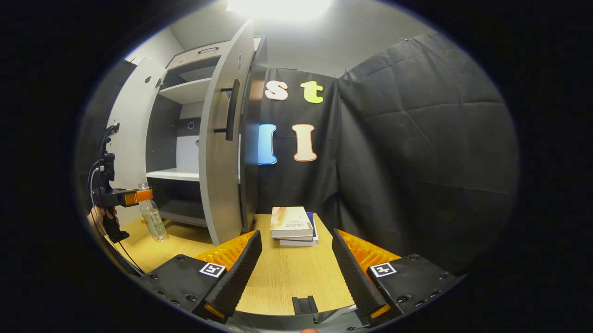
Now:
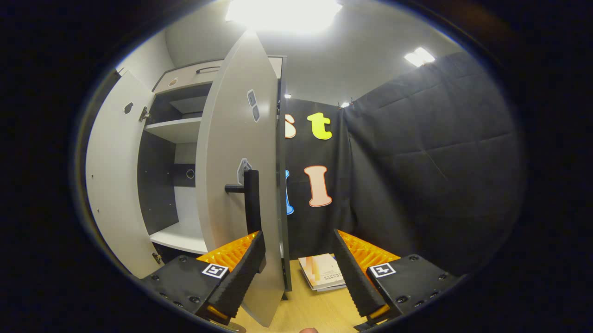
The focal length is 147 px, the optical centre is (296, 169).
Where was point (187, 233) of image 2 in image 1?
[181, 171]
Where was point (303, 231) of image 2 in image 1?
[285, 183]
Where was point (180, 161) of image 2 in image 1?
[184, 117]
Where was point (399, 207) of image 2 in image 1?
[380, 167]
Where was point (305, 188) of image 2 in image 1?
[291, 142]
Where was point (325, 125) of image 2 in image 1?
[317, 91]
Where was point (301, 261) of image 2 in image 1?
[274, 209]
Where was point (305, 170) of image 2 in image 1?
[293, 127]
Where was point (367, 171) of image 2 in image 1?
[352, 132]
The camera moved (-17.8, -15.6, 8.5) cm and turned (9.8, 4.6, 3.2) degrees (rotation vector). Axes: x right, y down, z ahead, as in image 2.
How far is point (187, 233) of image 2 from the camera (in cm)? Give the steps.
Match in image 1: (181, 171)
Lens distortion: too large to triangulate
Depth ≈ 39.7 cm
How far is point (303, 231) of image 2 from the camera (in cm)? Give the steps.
Match in image 1: (285, 183)
Lens distortion: too large to triangulate
Depth ≈ 84.6 cm
